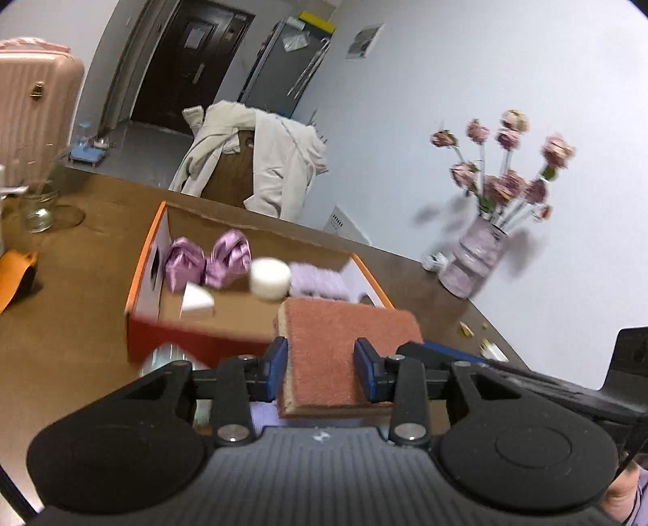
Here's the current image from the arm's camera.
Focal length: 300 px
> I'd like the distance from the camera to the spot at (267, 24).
About 326.9 centimetres from the camera.
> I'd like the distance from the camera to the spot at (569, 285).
About 61.5 centimetres from the camera.
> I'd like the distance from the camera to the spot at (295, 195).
About 115.4 centimetres from the camera.
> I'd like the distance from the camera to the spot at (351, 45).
About 195.9 centimetres from the camera.
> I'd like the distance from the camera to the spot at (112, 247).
About 34.7 centimetres from the camera.
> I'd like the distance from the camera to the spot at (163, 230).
About 35.7 centimetres from the camera.
